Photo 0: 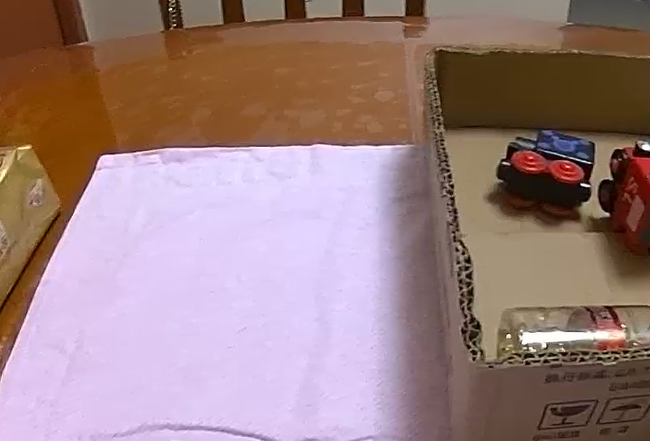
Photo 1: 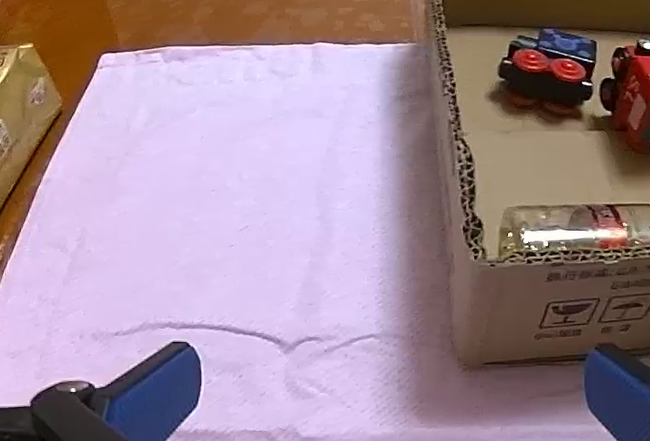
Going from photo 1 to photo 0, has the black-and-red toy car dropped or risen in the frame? dropped
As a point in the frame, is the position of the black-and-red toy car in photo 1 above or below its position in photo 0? above
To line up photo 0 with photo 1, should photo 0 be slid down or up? up
